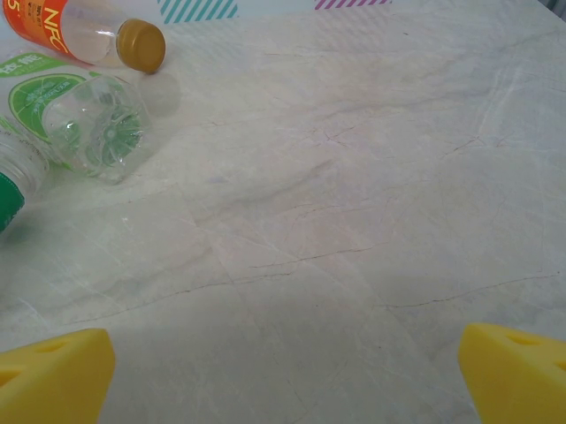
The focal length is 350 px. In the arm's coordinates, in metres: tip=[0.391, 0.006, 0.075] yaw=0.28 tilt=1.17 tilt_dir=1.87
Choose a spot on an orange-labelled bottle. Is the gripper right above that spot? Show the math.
Orange-labelled bottle: pixel (62, 22)
Where the gripper would land: (293, 401)
Offset right in the image ≈ -0.186 m
Offset up in the image ≈ 0.282 m
Image right, in the arm's axes = (cos(yaw), sin(yaw)) = (cos(0.28), sin(0.28)) = (0.961, 0.276)
Image up, in the arm's axes = (-sin(yaw), cos(yaw)) = (-0.276, 0.961)
Move = offset right × image right + offset up × image up = -0.186 × (0.961, 0.276) + 0.282 × (-0.276, 0.961) = (-0.257, 0.220) m
Goal = tip + move = (0.391, 0.006) + (-0.257, 0.220) = (0.134, 0.226) m
Distance to move = √((-0.257)² + 0.220²) = 0.338 m
Lined up (within 0.02 m)? 0.338 ≥ 0.02, so no
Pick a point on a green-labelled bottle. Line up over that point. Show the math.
Green-labelled bottle: pixel (80, 115)
Where the gripper would land: (293, 401)
Offset right in the image ≈ -0.117 m
Offset up in the image ≈ 0.140 m
Image right, in the arm's axes = (cos(yaw), sin(yaw)) = (cos(0.28), sin(0.28)) = (0.961, 0.276)
Image up, in the arm's axes = (-sin(yaw), cos(yaw)) = (-0.276, 0.961)
Move = offset right × image right + offset up × image up = -0.117 × (0.961, 0.276) + 0.140 × (-0.276, 0.961) = (-0.151, 0.102) m
Goal = tip + move = (0.391, 0.006) + (-0.151, 0.102) = (0.240, 0.108) m
Distance to move = √((-0.151)² + 0.102²) = 0.182 m
Lined up already (within 0.02 m)? 0.182 ≥ 0.02, so no
